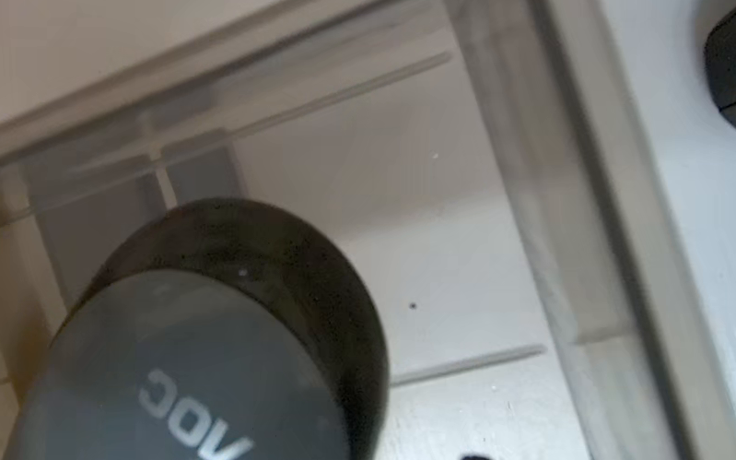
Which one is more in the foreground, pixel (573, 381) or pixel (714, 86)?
pixel (714, 86)
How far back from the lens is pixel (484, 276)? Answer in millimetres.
286
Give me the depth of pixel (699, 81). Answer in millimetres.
262
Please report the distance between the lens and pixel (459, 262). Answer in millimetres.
286
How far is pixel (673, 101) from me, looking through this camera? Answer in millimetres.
265
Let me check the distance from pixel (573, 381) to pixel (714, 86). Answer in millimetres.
118
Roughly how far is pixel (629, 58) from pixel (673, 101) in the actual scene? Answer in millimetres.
21
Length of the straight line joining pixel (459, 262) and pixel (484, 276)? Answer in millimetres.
11
